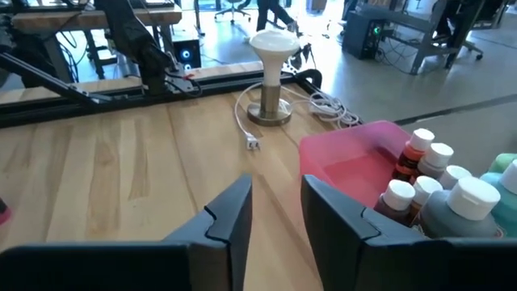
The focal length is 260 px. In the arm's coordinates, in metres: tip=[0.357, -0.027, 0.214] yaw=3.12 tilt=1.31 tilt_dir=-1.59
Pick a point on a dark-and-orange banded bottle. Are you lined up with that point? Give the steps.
Dark-and-orange banded bottle: pixel (418, 142)
Going straight down, the gripper lands: below the image
Offset right in the image ≈ 0.214 m
Offset up in the image ≈ 0.223 m
Image right, in the arm's axes = (cos(yaw), sin(yaw)) = (cos(3.12), sin(3.12)) = (-1.000, 0.022)
Image up, in the arm's axes = (-sin(yaw), cos(yaw)) = (-0.022, -1.000)
Move = offset right × image right + offset up × image up = 0.214 × (-1.000, 0.022) + 0.223 × (-0.022, -1.000) = (-0.219, -0.218) m
Goal = tip + move = (0.357, -0.027) + (-0.219, -0.218) = (0.138, -0.245) m
Length of the move = √((-0.219)² + (-0.218)²) = 0.309 m
Lined up (within 0.02 m)? 0.309 ≥ 0.02, so no
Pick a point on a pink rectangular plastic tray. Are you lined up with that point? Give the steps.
Pink rectangular plastic tray: pixel (349, 156)
Going straight down, the gripper lands: below the image
Offset right in the image ≈ 0.147 m
Offset up in the image ≈ 0.286 m
Image right, in the arm's axes = (cos(yaw), sin(yaw)) = (cos(3.12), sin(3.12)) = (-1.000, 0.022)
Image up, in the arm's axes = (-sin(yaw), cos(yaw)) = (-0.022, -1.000)
Move = offset right × image right + offset up × image up = 0.147 × (-1.000, 0.022) + 0.286 × (-0.022, -1.000) = (-0.153, -0.283) m
Goal = tip + move = (0.357, -0.027) + (-0.153, -0.283) = (0.204, -0.310) m
Length of the move = √((-0.153)² + (-0.283)²) = 0.322 m
Lined up (within 0.02 m)? 0.322 ≥ 0.02, so no
